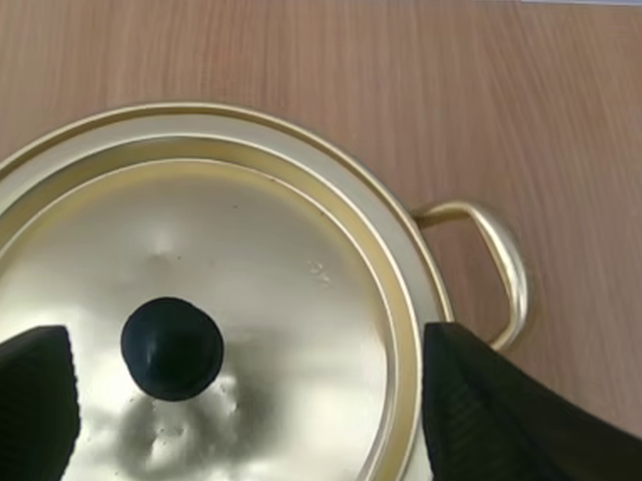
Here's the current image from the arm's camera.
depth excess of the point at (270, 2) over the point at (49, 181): 11 centimeters
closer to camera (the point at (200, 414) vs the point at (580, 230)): the point at (200, 414)
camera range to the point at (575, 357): 28 centimeters
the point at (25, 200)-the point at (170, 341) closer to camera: the point at (170, 341)
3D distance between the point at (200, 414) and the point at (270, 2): 21 centimeters
